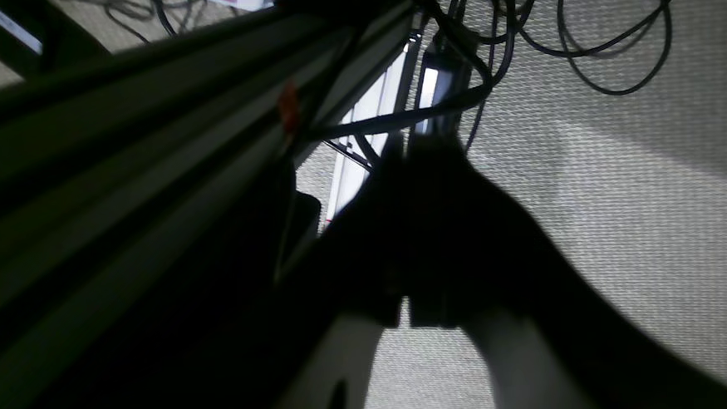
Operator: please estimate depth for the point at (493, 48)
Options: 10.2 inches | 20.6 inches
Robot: 20.6 inches
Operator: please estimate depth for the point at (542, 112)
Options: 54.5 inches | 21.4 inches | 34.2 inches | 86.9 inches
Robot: 21.4 inches
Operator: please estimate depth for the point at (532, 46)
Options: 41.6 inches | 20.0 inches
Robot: 20.0 inches
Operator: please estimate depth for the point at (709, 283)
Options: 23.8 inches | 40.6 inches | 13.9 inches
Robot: 23.8 inches
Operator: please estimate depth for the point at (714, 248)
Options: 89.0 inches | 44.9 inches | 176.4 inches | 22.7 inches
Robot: 22.7 inches
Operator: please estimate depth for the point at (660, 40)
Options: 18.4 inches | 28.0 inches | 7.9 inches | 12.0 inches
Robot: 18.4 inches
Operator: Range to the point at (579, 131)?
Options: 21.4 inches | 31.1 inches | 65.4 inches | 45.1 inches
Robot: 21.4 inches
